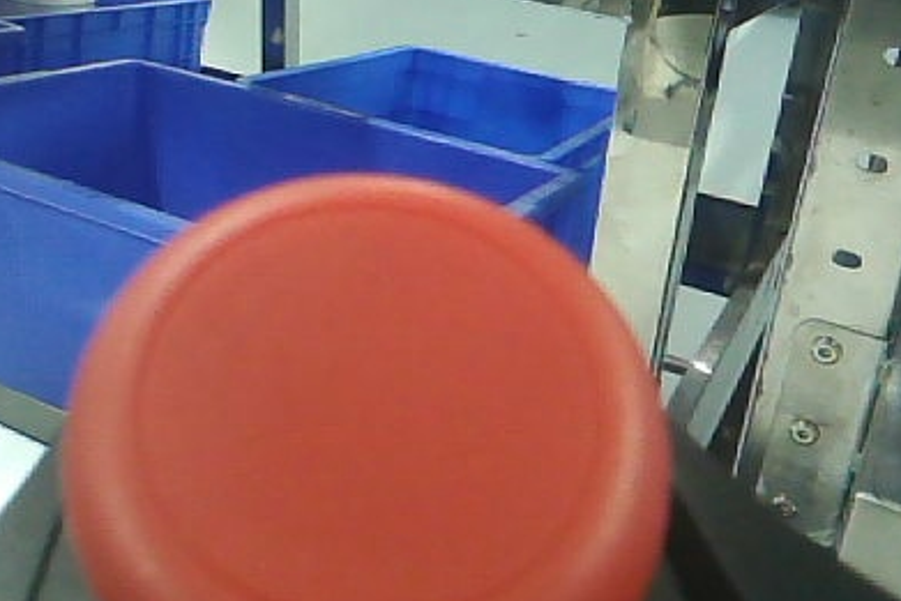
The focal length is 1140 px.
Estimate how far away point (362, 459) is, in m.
0.075
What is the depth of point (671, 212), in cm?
52.6
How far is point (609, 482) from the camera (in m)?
0.075
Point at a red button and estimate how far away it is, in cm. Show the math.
Location: (362, 459)
Edge pixels: (63, 465), (671, 465)
Size in pixels = 671 - 63 = 608 px
Real size ≈ 4.0 cm
Depth = focal length * real size / size in pixels = 1140 * 4.0 / 608 = 7.5 cm
